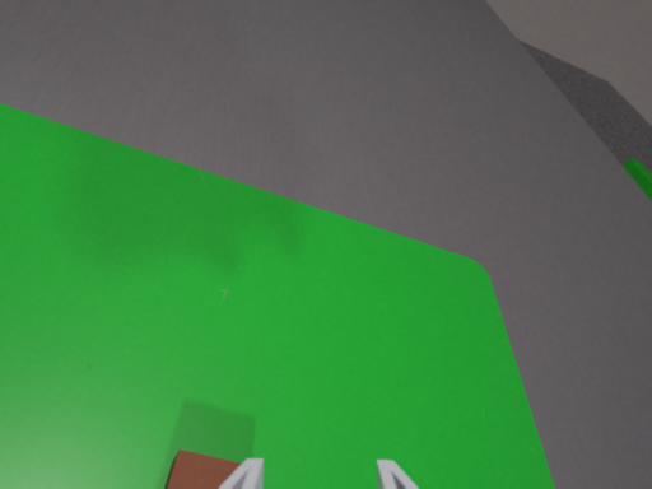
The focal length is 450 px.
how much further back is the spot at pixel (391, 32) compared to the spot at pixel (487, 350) 32.6 cm more distance.
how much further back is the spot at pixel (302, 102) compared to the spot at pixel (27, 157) 15.3 cm more distance.
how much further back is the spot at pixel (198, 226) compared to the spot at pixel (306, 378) 3.4 cm more distance.
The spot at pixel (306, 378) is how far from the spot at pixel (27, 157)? Best guess: 18.3 cm.
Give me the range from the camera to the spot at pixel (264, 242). I'd say 26.1 cm.
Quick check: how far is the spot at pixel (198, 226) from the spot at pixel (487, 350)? Roughly 19.0 cm.
